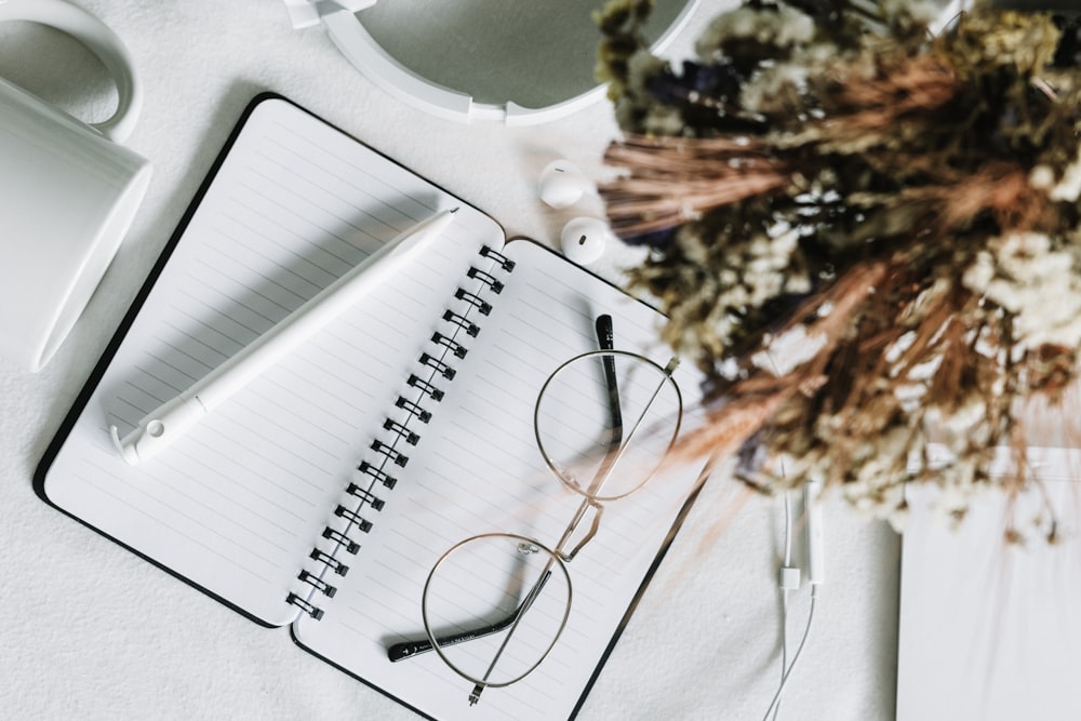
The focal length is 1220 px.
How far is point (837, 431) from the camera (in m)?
0.290
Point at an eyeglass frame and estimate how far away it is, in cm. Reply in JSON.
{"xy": [566, 536], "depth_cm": 43.1}
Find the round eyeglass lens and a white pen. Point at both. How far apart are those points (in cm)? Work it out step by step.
Round eyeglass lens: at (496, 606), depth ~ 43.5 cm
White pen: at (275, 342), depth ~ 42.2 cm
Gap in the image plane ~ 12.1 cm
Depth gap = 43.5 - 42.2 = 1.3 cm
Distance = sqrt(gap in the image plane**2 + depth gap**2) = sqrt(12.1**2 + 1.3**2) = 12.2 cm
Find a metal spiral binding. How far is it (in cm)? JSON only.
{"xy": [402, 430], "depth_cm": 43.1}
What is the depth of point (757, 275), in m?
0.284
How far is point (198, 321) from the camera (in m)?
0.430
